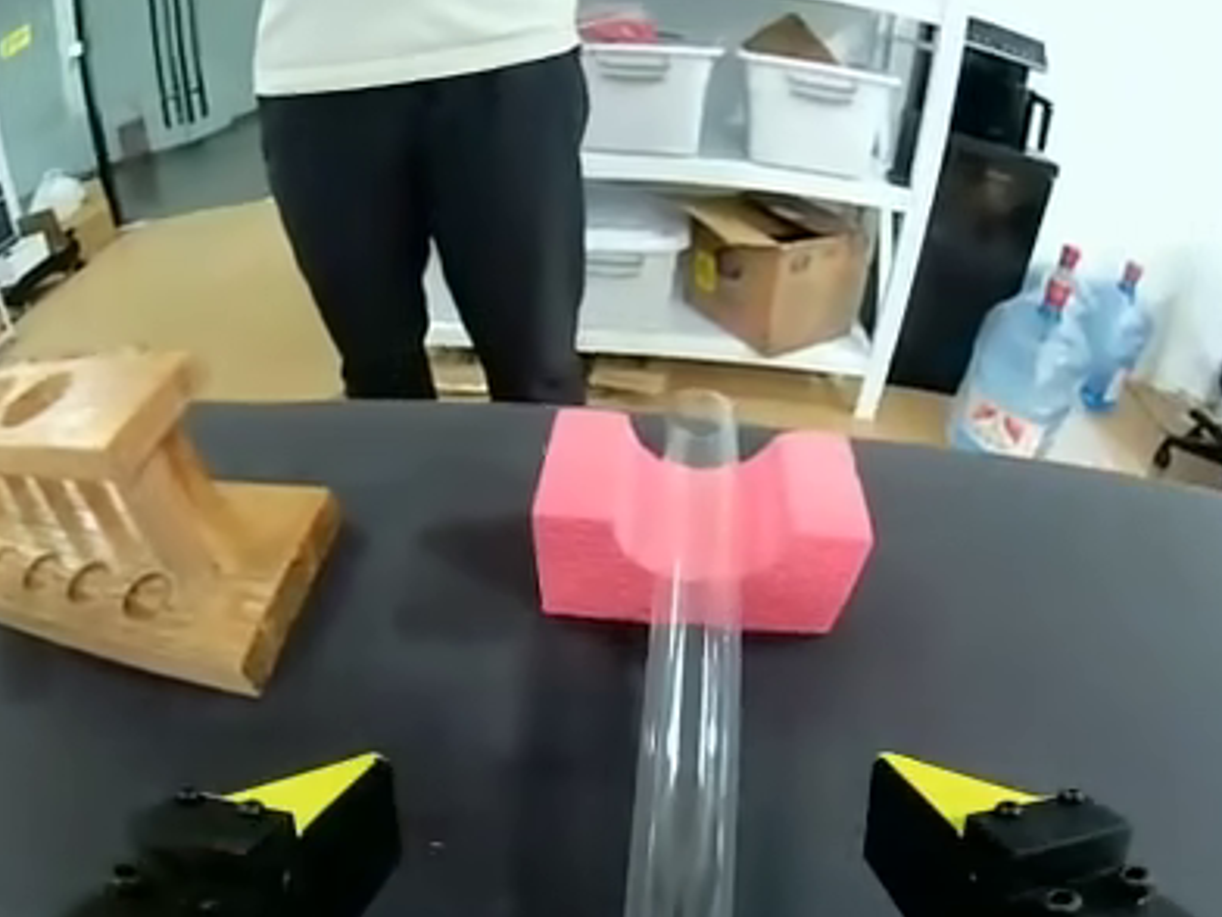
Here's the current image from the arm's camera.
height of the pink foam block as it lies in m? In this pose, the height of the pink foam block is 0.040 metres.
